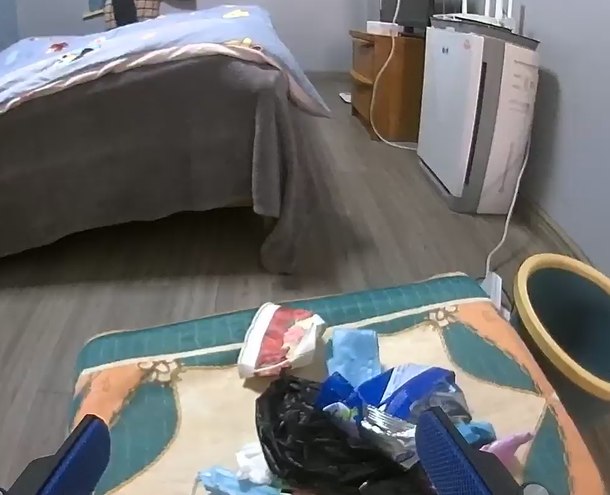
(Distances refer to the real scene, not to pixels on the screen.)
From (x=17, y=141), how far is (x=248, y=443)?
2.864 ft

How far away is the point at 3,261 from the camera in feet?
3.068

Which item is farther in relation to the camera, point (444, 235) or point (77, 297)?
point (444, 235)

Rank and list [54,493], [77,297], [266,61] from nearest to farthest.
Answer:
[54,493]
[266,61]
[77,297]

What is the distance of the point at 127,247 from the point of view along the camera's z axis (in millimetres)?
976

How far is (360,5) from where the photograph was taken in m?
2.767

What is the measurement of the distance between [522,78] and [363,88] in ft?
3.044

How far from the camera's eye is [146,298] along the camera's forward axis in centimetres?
80.9

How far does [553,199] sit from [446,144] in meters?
0.383

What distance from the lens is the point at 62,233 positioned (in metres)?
0.833

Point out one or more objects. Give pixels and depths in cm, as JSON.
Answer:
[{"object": "black plastic bag", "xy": [308, 433], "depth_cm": 23.5}, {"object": "bed", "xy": [48, 136], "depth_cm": 71.4}]

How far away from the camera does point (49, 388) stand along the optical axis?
1.926 ft

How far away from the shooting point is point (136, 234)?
102.7 centimetres

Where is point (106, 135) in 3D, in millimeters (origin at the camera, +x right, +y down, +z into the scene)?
(-423, -263, 735)

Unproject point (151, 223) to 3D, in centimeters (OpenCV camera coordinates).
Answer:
(-45.3, -8.0, 107.5)

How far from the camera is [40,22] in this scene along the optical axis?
93.77 inches

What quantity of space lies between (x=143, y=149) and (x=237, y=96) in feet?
0.764

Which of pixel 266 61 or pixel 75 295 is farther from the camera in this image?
pixel 75 295
